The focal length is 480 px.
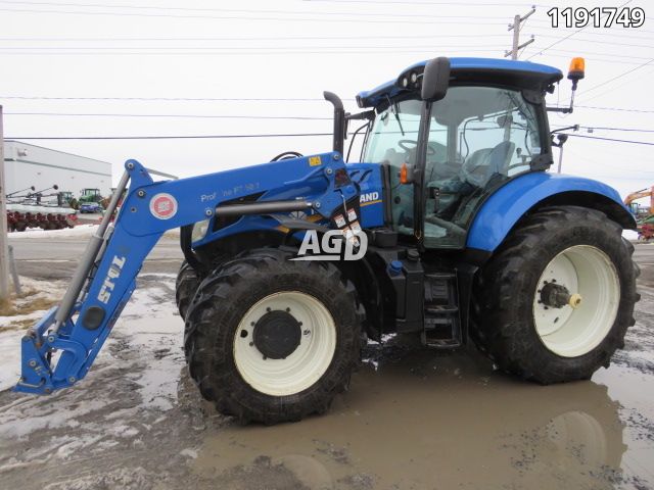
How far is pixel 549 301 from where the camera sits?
3.72 m

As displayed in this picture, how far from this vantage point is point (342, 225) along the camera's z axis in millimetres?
3418

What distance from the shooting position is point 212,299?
112 inches

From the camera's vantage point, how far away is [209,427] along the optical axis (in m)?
2.95

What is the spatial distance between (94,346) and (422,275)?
87.8 inches

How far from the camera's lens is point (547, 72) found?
3.82 metres

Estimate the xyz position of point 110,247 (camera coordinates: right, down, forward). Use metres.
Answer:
(-1.34, 0.02, 2.95)

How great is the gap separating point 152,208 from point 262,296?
0.89 meters

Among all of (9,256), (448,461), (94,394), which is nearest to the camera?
(448,461)

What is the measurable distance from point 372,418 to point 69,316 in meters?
2.05

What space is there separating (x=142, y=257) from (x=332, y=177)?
4.55 feet

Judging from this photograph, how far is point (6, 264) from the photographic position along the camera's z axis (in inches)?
245

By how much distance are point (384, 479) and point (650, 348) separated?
3655mm

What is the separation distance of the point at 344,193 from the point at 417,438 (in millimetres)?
1694

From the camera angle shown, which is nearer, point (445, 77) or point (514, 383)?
point (445, 77)

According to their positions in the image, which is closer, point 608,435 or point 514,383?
point 608,435

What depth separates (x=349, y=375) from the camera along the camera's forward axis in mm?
3162

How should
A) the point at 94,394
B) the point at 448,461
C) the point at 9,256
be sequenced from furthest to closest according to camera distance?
the point at 9,256 → the point at 94,394 → the point at 448,461

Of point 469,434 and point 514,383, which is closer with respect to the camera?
point 469,434

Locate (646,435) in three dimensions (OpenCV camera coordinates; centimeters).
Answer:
(199, 119, 297)

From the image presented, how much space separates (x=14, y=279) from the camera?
21.6 ft

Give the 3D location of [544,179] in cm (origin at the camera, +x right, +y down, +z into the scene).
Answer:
(169, -51, 371)

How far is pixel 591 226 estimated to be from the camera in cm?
361
